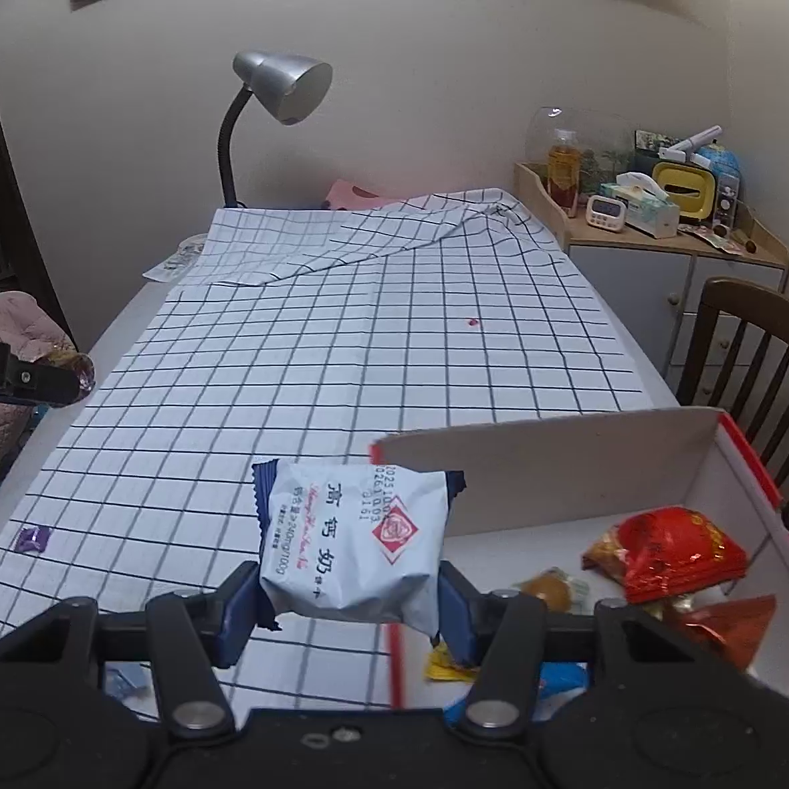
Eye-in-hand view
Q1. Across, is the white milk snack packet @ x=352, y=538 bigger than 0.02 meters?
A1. yes

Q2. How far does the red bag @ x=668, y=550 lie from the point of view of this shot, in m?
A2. In this image, the depth of the red bag @ x=668, y=550 is roughly 0.271 meters.

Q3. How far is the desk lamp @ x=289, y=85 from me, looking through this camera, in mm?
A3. The camera sees the desk lamp @ x=289, y=85 at a depth of 646 millimeters.

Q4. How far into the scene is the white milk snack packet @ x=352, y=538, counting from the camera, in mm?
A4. Relative to the camera, the white milk snack packet @ x=352, y=538 sits at a depth of 138 millimeters.

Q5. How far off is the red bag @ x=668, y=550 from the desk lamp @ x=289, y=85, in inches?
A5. In the real scene, the desk lamp @ x=289, y=85 and the red bag @ x=668, y=550 are separated by 32.5 inches, point to point.

